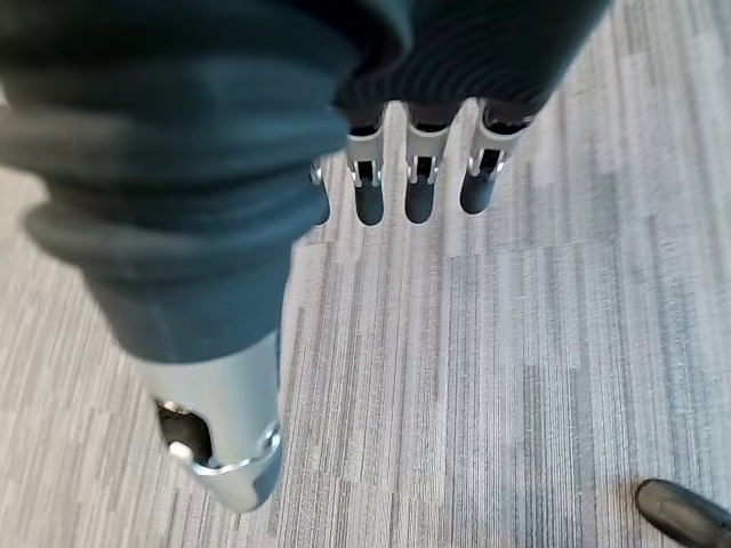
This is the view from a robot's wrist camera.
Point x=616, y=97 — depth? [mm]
about 621 mm
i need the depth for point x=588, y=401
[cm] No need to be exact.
about 54 cm
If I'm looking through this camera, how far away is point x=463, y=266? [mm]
about 689 mm
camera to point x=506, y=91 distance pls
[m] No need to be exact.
about 0.08 m
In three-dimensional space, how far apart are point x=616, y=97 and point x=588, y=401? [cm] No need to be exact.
about 52 cm
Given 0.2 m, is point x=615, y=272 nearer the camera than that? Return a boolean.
false
